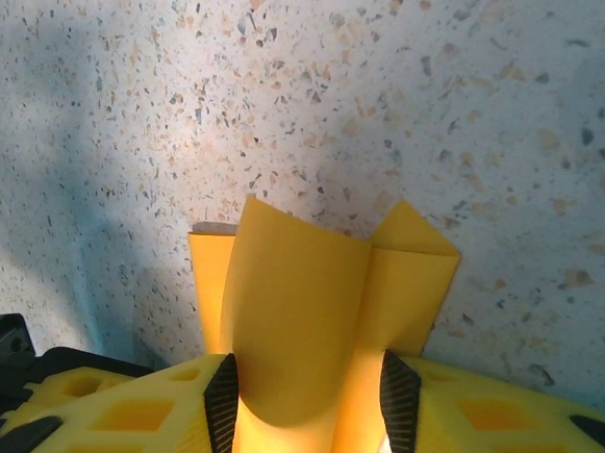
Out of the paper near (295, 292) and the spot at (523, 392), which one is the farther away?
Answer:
paper near (295, 292)
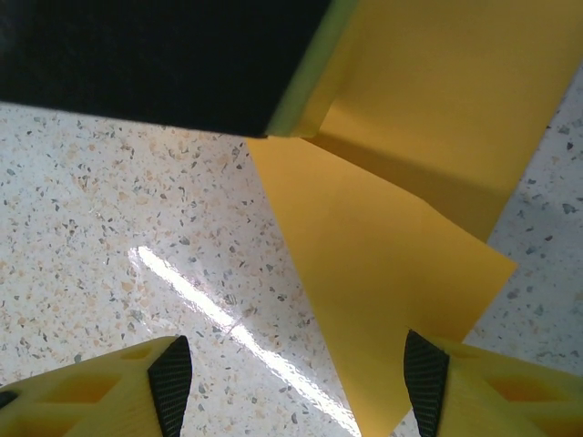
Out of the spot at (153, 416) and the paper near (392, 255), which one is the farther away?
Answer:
paper near (392, 255)
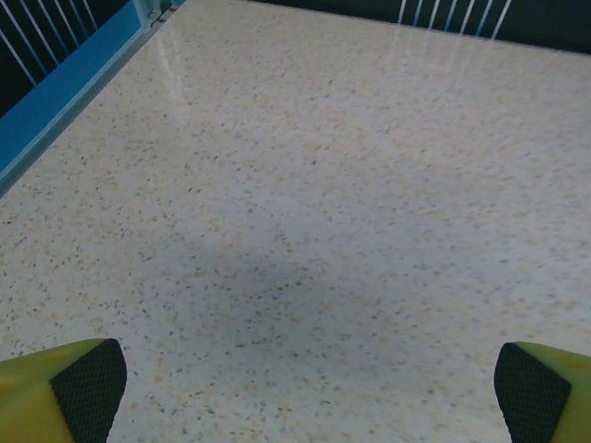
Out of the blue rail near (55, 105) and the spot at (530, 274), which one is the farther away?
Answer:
blue rail near (55, 105)
